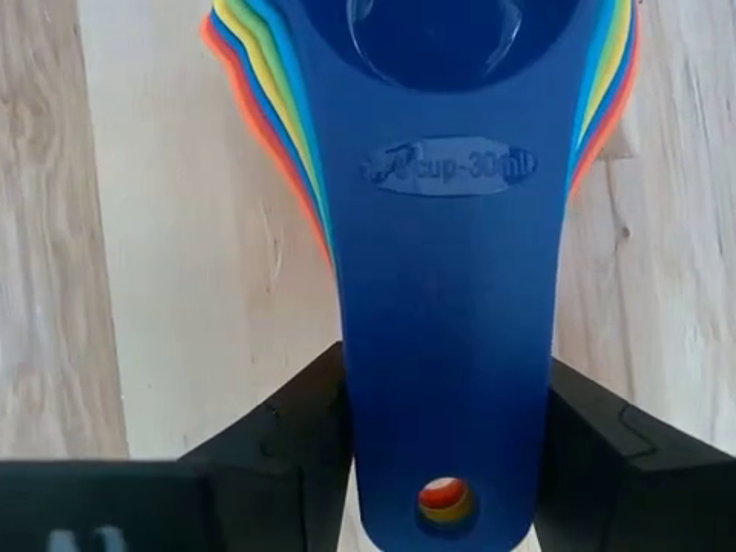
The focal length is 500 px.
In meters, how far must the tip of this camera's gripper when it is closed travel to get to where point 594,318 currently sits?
0.075

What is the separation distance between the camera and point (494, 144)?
6.7 cm

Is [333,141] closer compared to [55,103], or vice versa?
[333,141]

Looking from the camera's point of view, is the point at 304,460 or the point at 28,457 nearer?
the point at 304,460

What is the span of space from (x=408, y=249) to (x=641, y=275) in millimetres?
116

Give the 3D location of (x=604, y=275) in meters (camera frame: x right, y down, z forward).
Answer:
(0.075, 0.000, 0.156)

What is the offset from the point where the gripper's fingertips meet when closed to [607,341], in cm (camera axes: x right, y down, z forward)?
(6.2, 0.1, 4.7)

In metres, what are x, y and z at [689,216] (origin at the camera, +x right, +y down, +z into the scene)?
(0.102, -0.019, 0.155)

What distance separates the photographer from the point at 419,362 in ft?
0.251

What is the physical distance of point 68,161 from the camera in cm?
16.4

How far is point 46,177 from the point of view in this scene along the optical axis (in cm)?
16.4

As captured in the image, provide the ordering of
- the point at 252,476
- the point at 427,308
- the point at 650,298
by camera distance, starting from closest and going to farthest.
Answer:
1. the point at 252,476
2. the point at 427,308
3. the point at 650,298

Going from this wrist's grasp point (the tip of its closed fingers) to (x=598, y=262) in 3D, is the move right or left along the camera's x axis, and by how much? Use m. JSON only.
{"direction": "right", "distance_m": 0.060}

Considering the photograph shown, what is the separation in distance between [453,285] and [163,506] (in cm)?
4.9

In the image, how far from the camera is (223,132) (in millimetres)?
162

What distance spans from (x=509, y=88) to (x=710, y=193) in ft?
0.418

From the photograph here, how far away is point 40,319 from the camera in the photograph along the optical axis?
6.44 inches

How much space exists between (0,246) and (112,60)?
0.231 feet

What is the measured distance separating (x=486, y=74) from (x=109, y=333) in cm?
14.6

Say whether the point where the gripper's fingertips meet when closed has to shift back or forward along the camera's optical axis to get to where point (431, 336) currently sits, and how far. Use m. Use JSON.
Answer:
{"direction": "back", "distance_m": 0.033}

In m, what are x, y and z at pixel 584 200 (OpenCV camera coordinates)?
(0.069, -0.024, 0.156)

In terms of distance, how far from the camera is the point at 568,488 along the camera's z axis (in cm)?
7.6

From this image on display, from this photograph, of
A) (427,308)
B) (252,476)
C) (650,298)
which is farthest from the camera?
(650,298)

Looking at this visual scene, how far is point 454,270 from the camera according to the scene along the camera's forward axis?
0.073 metres

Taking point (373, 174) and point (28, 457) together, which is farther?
point (28, 457)

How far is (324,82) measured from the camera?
0.066m
